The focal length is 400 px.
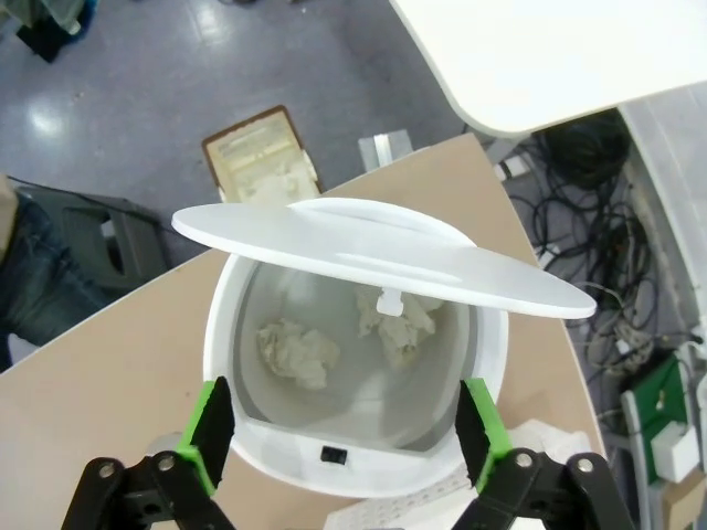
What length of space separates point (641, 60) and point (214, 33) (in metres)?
1.366

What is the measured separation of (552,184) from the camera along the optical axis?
118.9cm

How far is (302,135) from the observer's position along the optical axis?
1.203 meters

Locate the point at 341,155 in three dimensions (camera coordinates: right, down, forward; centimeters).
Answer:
(-4.0, -37.4, 120.1)

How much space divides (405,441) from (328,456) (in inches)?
1.79

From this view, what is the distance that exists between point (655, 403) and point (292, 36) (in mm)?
1740

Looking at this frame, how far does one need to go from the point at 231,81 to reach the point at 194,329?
3.870 ft

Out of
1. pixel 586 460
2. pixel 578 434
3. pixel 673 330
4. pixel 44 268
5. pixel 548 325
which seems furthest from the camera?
pixel 673 330

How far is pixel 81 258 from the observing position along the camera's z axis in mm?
633

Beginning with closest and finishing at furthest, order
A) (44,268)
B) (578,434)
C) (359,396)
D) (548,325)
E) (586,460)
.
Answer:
1. (586,460)
2. (578,434)
3. (359,396)
4. (548,325)
5. (44,268)

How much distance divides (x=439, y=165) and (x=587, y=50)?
0.752ft

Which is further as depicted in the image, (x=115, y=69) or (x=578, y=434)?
(x=115, y=69)

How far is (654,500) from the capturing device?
3.074 feet

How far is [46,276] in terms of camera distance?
0.515 m

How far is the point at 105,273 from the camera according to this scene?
772mm

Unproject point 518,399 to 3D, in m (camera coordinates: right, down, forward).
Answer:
(0.134, 0.100, 0.300)

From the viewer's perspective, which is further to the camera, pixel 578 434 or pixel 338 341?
pixel 338 341

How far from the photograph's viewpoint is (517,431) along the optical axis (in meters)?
0.285

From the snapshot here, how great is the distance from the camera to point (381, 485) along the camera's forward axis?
0.542 feet

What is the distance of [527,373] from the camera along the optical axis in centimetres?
30.0

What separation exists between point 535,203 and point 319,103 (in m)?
0.762

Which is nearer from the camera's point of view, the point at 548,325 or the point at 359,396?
the point at 359,396

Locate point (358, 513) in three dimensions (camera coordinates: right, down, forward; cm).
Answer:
(0.3, 18.3, 27.2)
